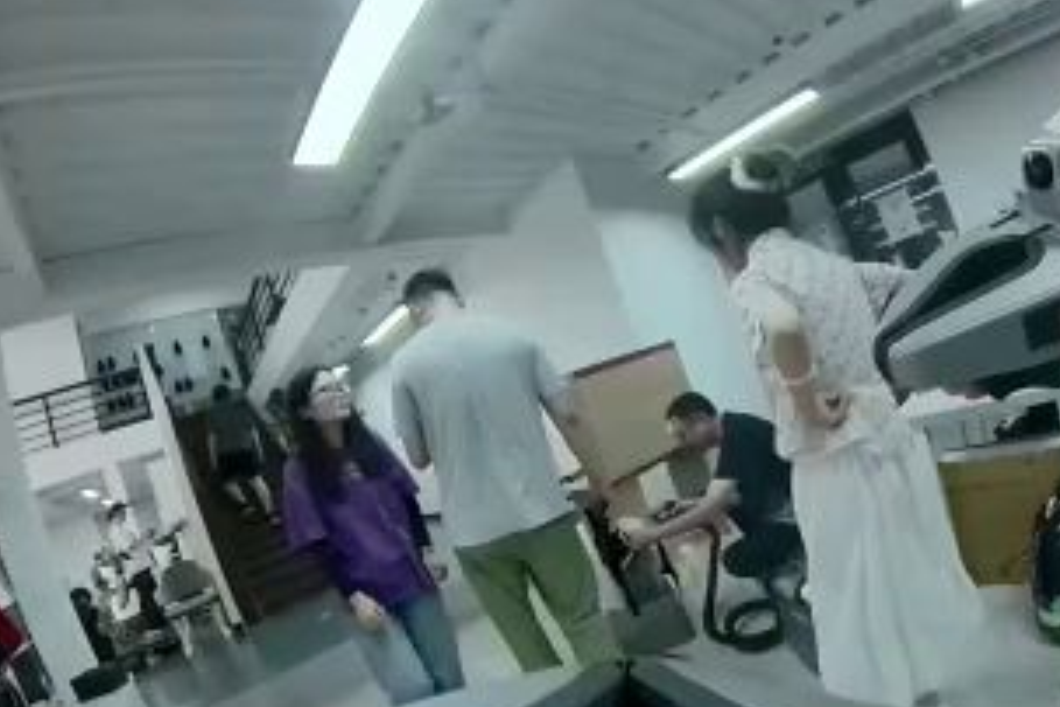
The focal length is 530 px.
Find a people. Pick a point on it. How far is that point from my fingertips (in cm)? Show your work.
Where the fingertips would meet: at (644, 648), depth ≈ 11.0 cm
People: at (348, 498), depth ≈ 166.2 cm
Ahead = object depth - fingertip depth = 166.2 - 11.0 = 155.2 cm
Right of the fingertips ≈ -88.4 cm
Down from the fingertips ≈ 26.0 cm
Total distance = sqrt(ahead^2 + right^2 + down^2) = sqrt(155.2^2 + (-88.4)^2 + 26.0^2) = 180.5 cm
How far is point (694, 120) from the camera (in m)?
3.58
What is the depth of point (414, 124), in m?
2.51
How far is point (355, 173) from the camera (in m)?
2.73
